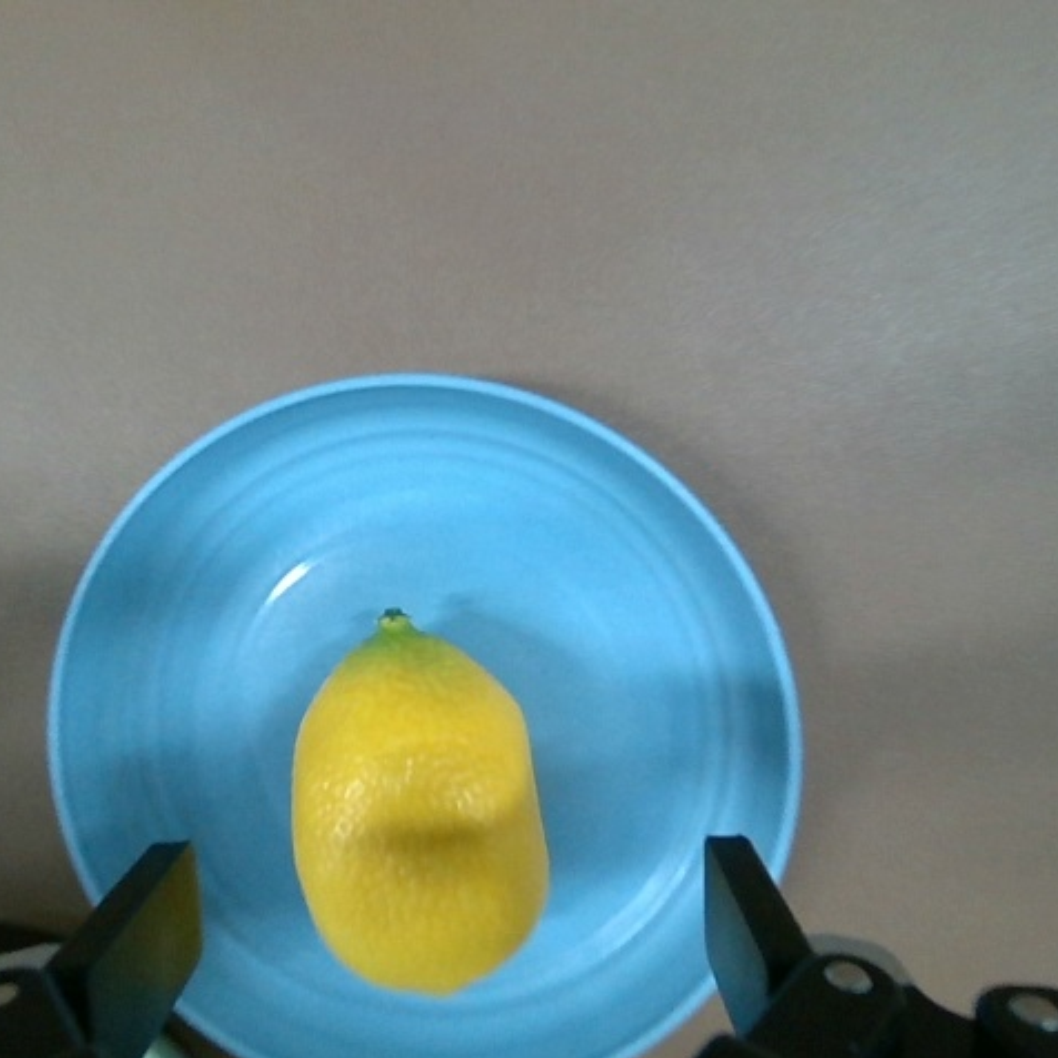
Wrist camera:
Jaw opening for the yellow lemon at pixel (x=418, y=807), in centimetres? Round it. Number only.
6

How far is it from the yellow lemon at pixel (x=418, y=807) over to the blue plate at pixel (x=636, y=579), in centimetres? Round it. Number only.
8

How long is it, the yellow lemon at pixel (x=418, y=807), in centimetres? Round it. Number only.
9

